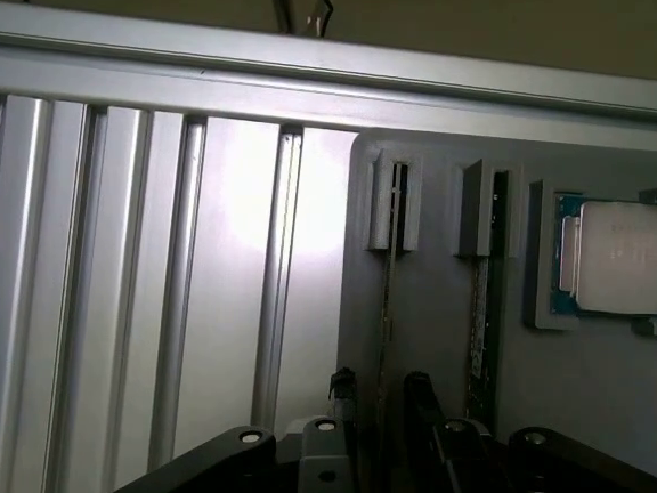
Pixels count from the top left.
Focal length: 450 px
Question: From this vantage point, how far off is the grey holder at column 435, row 306, in mm? Digits only.
Answer: 176

Question: From this vantage point, how far off is the silver processor at column 619, row 255, in mm? Digits only.
Answer: 164

Question: In this picture, how far from the camera is point column 50, row 280, in mm? Digits only.
Answer: 180

Question: Find the distance between point column 606, row 233 and the camera. Give it in mm. Digits only.
Answer: 164

